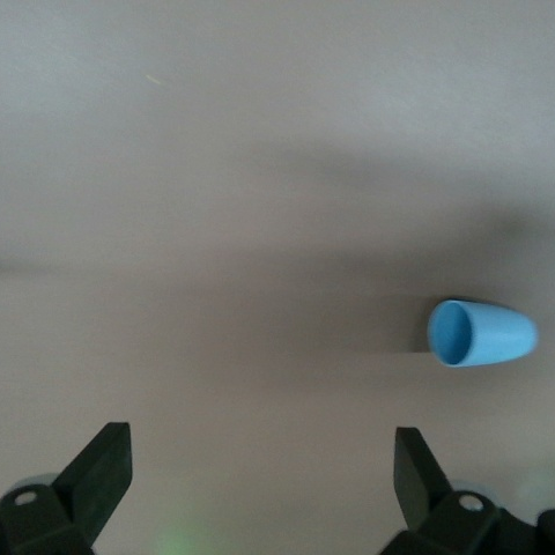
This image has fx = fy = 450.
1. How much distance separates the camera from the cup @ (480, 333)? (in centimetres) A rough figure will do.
48 centimetres.
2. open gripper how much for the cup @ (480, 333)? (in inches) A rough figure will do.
3 inches.
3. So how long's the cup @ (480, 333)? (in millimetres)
135 millimetres.
